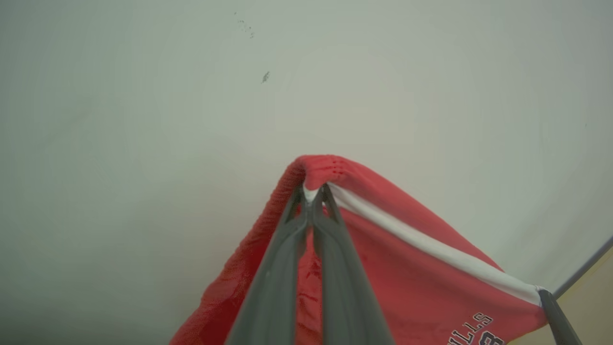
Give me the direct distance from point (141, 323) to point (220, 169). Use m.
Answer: approximately 0.212 m
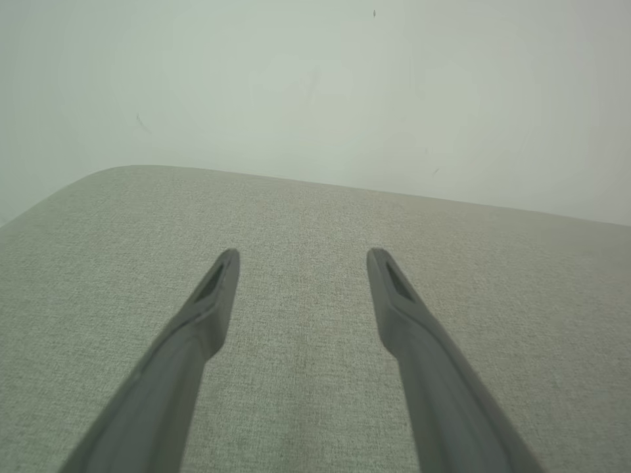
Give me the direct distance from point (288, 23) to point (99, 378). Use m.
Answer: approximately 0.573 m
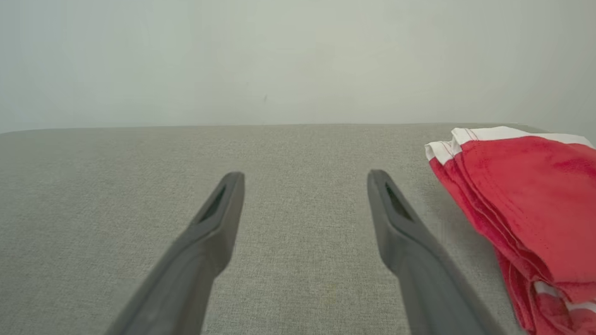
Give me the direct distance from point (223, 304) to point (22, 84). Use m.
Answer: approximately 0.815 m
